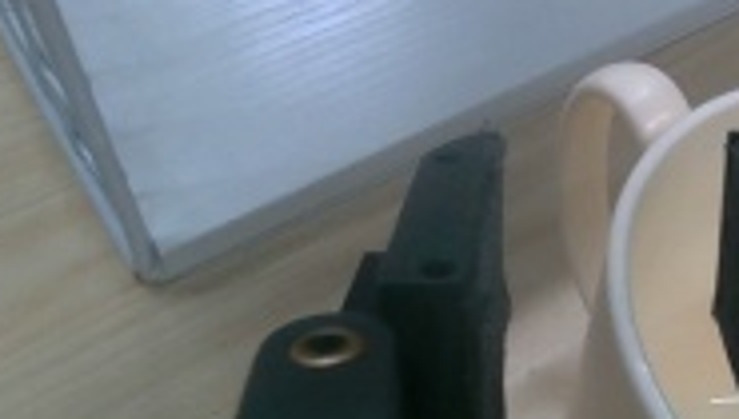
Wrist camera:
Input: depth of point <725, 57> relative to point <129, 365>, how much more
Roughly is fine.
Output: 6 centimetres, approximately.
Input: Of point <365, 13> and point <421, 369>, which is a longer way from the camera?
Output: Point <365, 13> is further.
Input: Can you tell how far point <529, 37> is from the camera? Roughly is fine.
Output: Somewhere near 25 centimetres.
